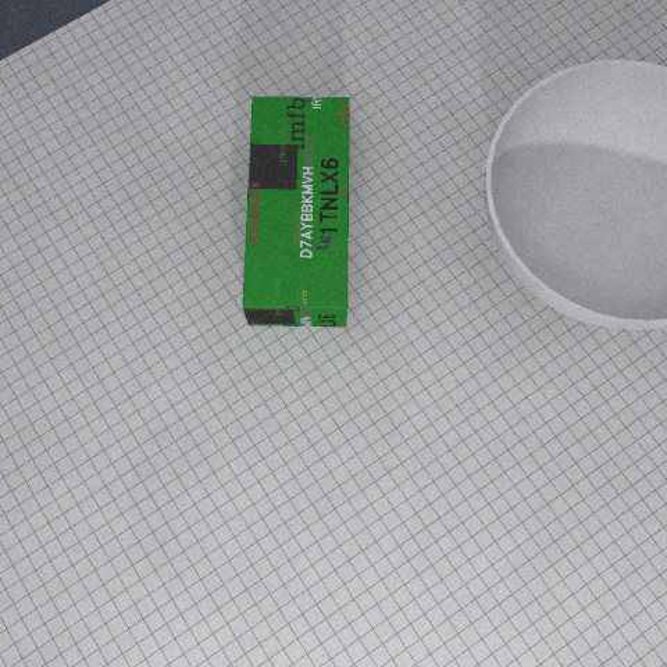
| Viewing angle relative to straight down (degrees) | 16° |
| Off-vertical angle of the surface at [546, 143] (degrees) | 40° |
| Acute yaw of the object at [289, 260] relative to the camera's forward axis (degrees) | 0° |
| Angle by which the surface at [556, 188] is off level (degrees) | 13° |
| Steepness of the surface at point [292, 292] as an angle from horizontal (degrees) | 0° |
